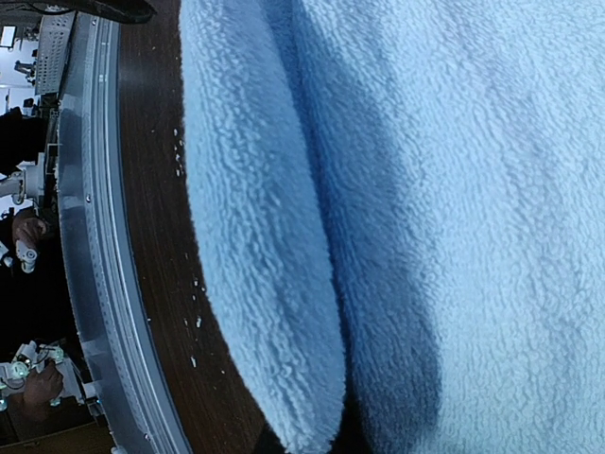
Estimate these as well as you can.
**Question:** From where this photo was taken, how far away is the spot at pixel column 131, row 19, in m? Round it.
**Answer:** 0.08 m or so.

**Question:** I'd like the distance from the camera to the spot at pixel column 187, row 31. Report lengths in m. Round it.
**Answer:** 0.07 m from the camera.

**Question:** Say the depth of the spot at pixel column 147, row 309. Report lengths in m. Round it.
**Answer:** It's 0.22 m away.

